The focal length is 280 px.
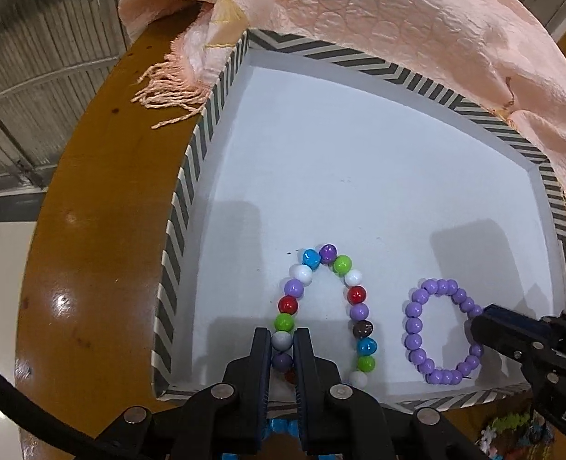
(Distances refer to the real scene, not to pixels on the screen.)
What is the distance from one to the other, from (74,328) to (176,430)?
10.4cm

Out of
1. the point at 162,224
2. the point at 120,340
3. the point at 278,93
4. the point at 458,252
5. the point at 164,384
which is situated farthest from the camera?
the point at 278,93

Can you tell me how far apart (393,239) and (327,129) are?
0.280ft

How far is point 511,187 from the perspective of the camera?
0.21 m

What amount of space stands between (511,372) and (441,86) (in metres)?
0.23

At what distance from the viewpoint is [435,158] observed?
196 mm

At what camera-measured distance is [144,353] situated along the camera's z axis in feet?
0.39

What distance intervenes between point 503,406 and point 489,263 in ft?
0.37

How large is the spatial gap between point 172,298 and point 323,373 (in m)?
0.07

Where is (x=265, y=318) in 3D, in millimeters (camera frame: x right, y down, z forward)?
(-9, 43, 133)

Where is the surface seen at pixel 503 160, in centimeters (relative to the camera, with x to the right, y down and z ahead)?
(22.9, -8.1, 22.4)

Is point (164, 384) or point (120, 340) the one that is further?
point (120, 340)

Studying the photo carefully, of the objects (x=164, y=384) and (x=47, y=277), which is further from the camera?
(x=47, y=277)

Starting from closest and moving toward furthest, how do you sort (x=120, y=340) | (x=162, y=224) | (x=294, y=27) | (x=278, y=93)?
(x=120, y=340), (x=162, y=224), (x=278, y=93), (x=294, y=27)

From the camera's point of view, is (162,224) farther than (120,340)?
Yes

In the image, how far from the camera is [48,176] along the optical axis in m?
0.90

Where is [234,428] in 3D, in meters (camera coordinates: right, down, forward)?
(-0.013, 0.052, 0.061)

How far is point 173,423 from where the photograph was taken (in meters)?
0.06

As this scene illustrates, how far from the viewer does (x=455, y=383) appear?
0.13m

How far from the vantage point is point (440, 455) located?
0.04 m

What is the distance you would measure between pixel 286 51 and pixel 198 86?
0.07 metres

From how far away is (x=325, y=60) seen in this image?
186mm

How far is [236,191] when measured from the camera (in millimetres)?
155
